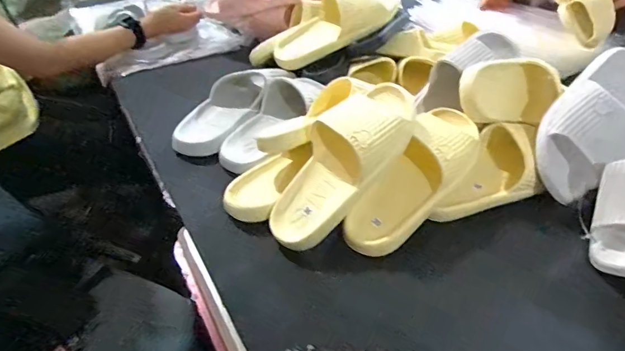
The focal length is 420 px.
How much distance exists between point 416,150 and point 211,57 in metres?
0.602

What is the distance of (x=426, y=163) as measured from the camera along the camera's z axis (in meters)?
0.512

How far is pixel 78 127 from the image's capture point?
1.114 meters

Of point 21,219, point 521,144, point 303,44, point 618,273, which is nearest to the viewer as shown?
point 618,273

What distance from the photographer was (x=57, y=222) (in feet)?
3.313

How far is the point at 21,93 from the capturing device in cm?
98.3

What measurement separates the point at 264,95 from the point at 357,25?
0.220m

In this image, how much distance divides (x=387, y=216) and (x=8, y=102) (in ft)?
2.966

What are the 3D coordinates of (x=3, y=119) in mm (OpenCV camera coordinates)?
(-666, -120, 982)

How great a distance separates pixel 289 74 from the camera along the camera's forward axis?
779 mm

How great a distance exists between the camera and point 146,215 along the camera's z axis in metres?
1.205

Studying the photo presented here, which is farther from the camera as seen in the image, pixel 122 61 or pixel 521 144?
pixel 122 61

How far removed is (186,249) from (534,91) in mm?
552

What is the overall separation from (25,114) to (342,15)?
2.449ft

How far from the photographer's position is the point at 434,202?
1.685 feet

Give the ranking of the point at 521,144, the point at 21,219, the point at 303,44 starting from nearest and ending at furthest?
the point at 521,144, the point at 303,44, the point at 21,219

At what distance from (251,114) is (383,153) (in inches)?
11.47

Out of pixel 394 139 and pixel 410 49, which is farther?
pixel 410 49

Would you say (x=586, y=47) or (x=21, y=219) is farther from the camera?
(x=21, y=219)

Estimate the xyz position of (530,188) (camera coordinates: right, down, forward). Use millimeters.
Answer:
(288, 17, 536)

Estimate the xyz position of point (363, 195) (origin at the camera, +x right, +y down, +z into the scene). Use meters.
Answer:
(0.062, 0.024, 0.502)

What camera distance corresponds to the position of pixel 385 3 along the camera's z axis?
77.4 cm

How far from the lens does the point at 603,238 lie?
48.1 centimetres
